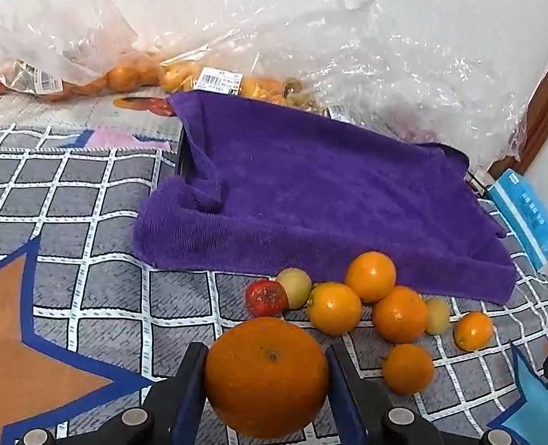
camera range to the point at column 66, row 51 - 26.5 cm
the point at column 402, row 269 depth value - 23.9 cm
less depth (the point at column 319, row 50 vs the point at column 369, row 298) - the point at column 369, row 298
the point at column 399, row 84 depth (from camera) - 39.7 cm
